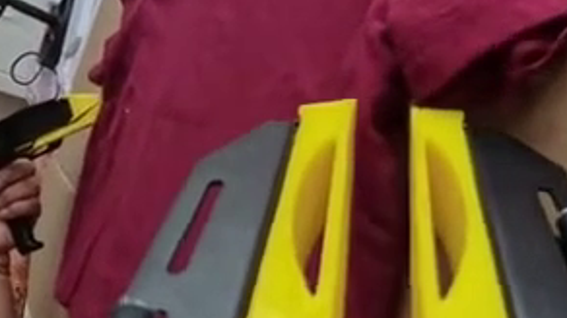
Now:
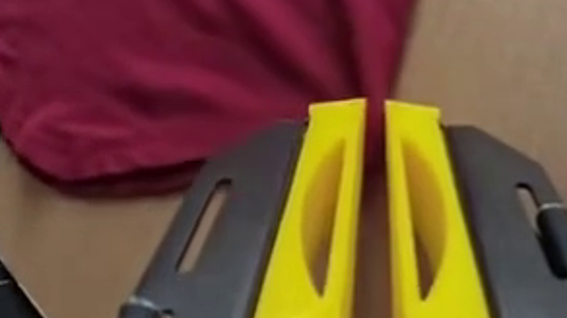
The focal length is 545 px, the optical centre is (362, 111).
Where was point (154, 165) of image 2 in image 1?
out of view
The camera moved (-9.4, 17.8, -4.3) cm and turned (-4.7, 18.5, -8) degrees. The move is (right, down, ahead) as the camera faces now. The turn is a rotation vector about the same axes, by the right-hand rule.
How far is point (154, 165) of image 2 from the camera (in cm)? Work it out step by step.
In image 1: out of view, so can't triangulate
Depth by eye: about 23.4 cm
